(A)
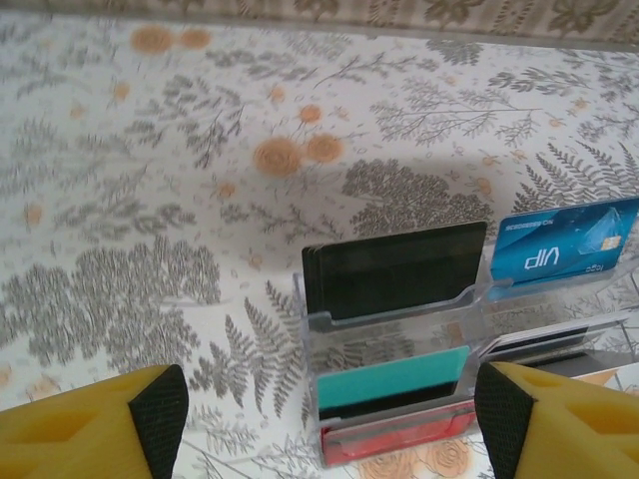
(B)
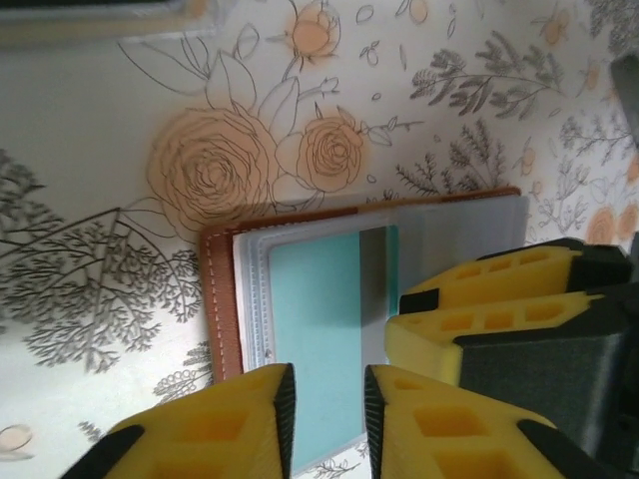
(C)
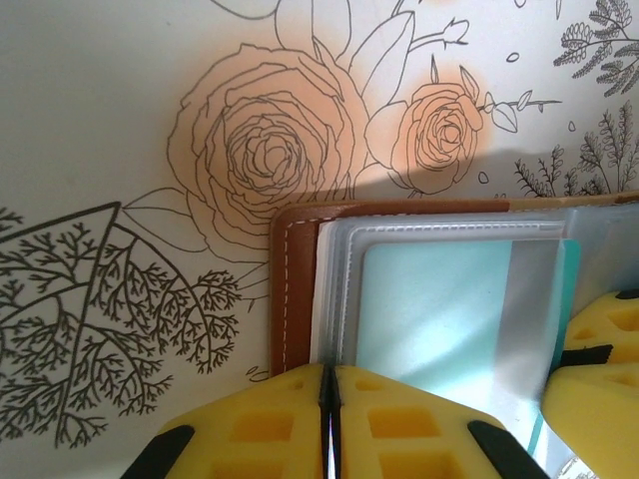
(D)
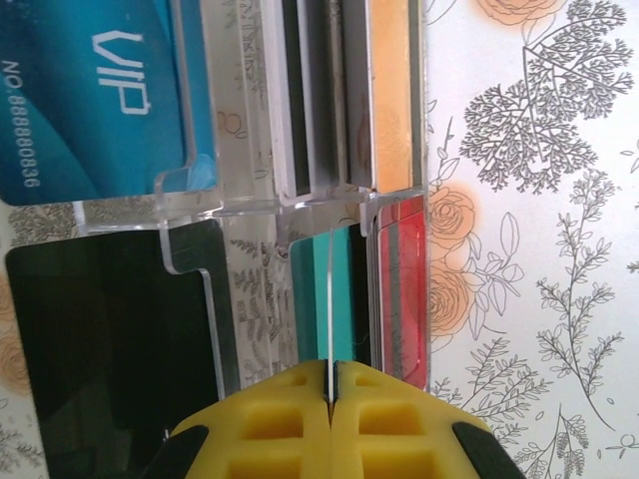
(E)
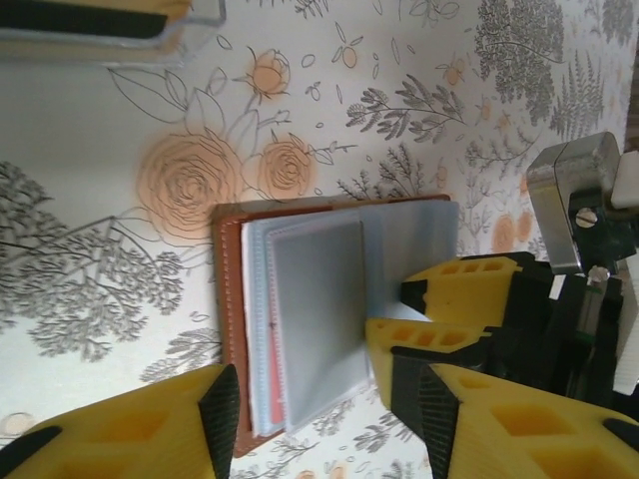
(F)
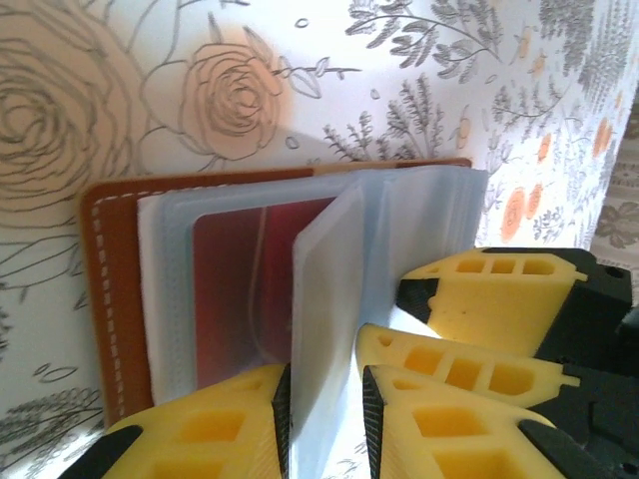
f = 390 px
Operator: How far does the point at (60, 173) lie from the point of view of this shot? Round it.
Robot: About 7 cm.
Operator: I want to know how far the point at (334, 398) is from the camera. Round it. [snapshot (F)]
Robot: Roughly 13 cm from the viewpoint.
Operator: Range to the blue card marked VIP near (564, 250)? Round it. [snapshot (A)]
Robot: The blue card marked VIP near (564, 250) sits about 22 cm away.
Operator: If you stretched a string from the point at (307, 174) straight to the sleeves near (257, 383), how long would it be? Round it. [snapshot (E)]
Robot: Somewhere around 9 cm.
